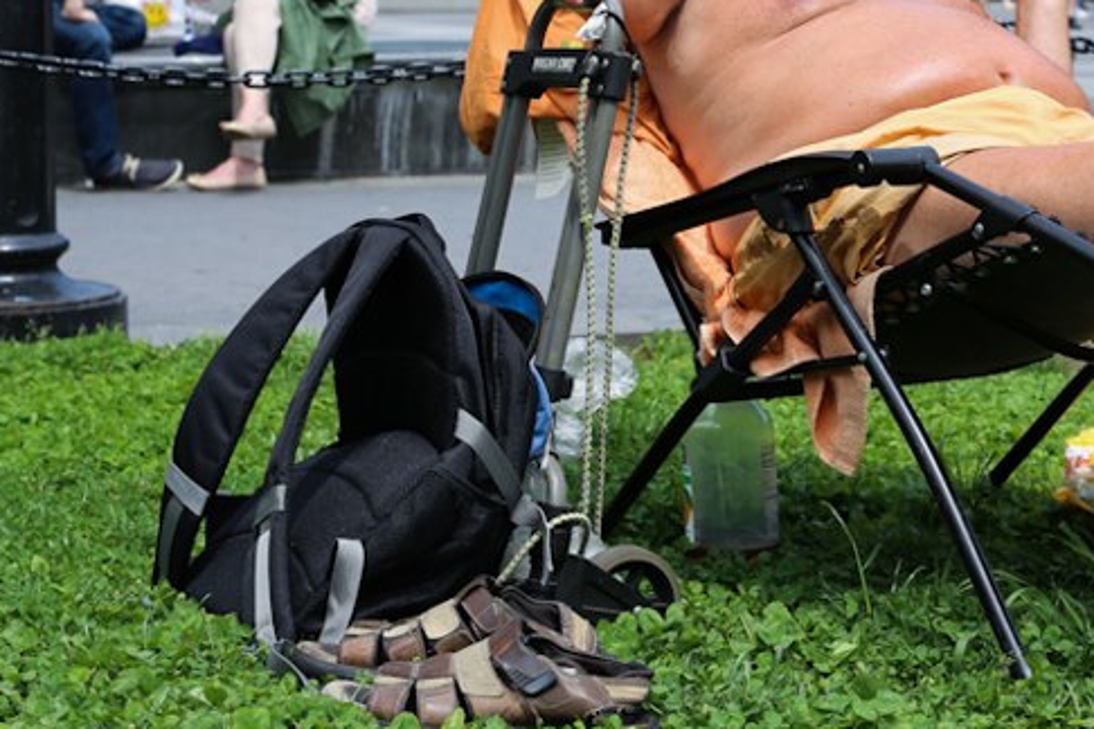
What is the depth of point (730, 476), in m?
4.789
